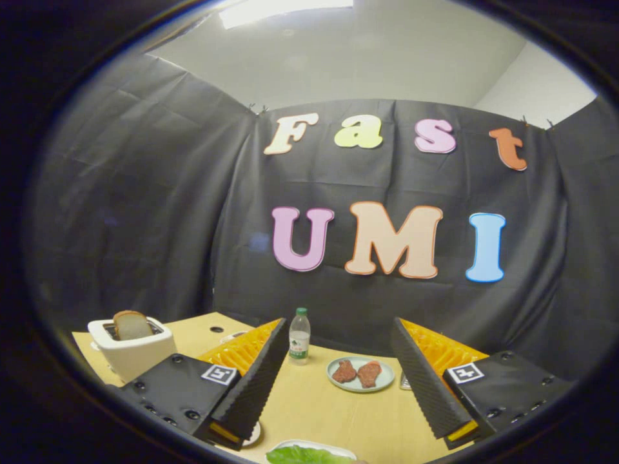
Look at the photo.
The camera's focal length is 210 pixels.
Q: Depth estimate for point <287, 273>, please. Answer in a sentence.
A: Point <287, 273> is at a depth of 0.903 m.
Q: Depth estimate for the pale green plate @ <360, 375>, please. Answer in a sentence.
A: The pale green plate @ <360, 375> is at a depth of 0.468 m.
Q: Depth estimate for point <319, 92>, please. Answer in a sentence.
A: Point <319, 92> is at a depth of 1.752 m.
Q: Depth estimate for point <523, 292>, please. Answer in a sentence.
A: Point <523, 292> is at a depth of 0.491 m.
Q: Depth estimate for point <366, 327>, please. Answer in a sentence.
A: Point <366, 327> is at a depth of 0.736 m.
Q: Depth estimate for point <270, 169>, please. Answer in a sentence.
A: Point <270, 169> is at a depth of 1.050 m.
